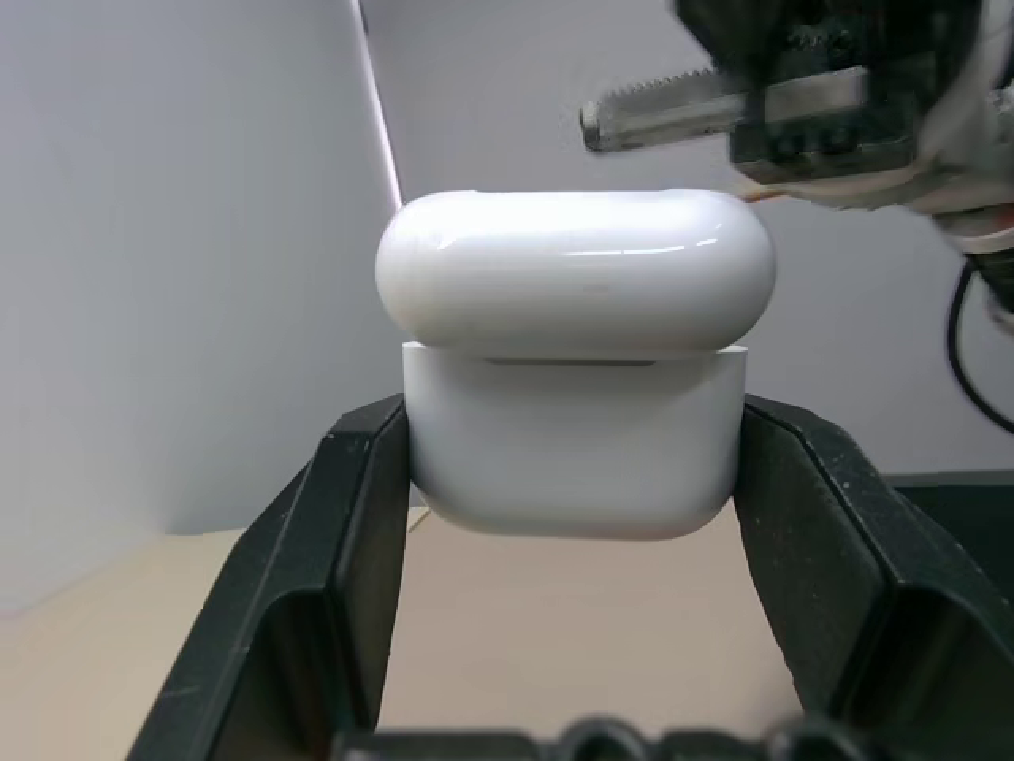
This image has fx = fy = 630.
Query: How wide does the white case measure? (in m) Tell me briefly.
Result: 0.047 m or so.
